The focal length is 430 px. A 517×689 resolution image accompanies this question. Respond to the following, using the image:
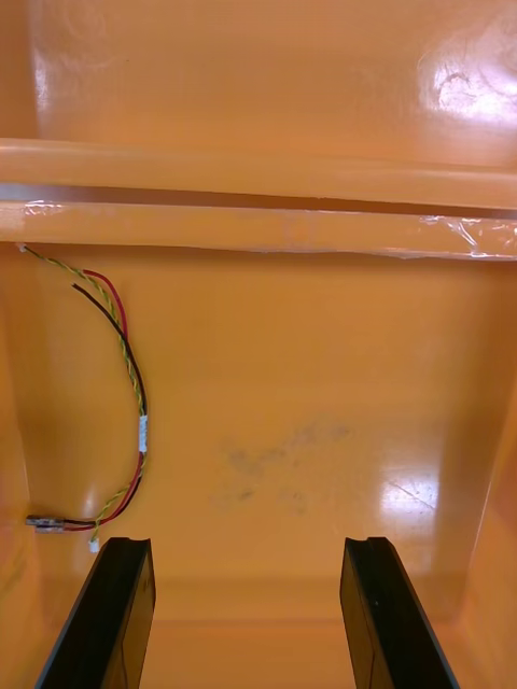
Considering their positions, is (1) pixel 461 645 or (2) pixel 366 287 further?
(1) pixel 461 645

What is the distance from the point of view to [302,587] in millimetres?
298

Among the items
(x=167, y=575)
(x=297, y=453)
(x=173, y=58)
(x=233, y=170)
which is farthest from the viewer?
(x=167, y=575)

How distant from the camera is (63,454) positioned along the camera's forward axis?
0.26 m

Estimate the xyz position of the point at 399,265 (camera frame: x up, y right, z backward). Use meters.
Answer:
(0.043, 0.082, -0.232)

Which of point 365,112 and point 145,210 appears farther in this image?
point 365,112

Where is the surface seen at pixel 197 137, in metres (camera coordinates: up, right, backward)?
(0.102, -0.025, -0.208)

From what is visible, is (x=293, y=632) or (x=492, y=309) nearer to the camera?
(x=492, y=309)

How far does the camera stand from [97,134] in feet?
0.68

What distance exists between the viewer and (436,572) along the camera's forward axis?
0.30m

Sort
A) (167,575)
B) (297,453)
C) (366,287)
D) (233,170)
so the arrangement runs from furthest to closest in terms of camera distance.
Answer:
(167,575)
(297,453)
(366,287)
(233,170)

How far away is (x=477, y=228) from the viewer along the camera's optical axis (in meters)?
0.17

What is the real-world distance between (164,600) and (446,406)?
0.23 metres

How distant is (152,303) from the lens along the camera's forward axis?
23.3cm

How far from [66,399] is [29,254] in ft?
0.28

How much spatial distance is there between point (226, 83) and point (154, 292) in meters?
0.11

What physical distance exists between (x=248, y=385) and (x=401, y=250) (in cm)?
12.0

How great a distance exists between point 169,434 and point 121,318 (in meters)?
0.08

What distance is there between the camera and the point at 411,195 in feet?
0.53

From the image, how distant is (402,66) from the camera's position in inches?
7.98

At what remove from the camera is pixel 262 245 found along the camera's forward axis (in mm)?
163

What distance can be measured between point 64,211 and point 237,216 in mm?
64

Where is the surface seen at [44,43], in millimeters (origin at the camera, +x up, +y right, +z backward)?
(139, -94, -194)
